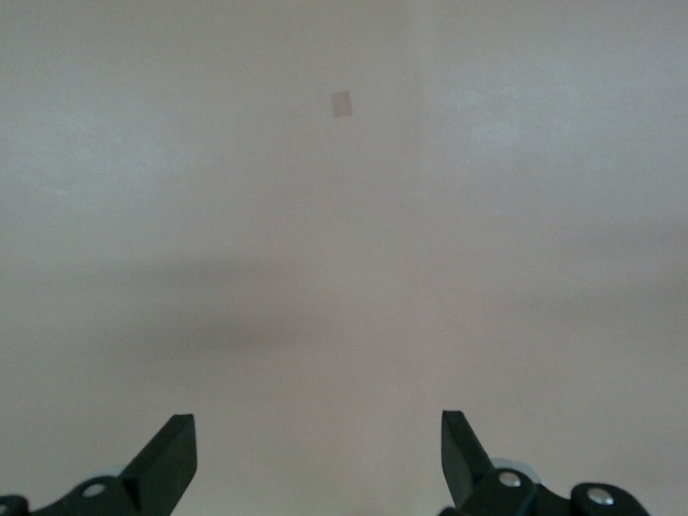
Need to know if the surface at column 455, row 416 is further from the camera than the surface at column 196, row 376. no
Need to know if the surface at column 442, row 444 is further from the camera than the surface at column 616, row 411. no
Find the distance between the surface at column 119, row 463 and the camera. 62.8 cm
Say whether the surface at column 22, row 319 is located less than 140 cm from the camera that shot this. yes
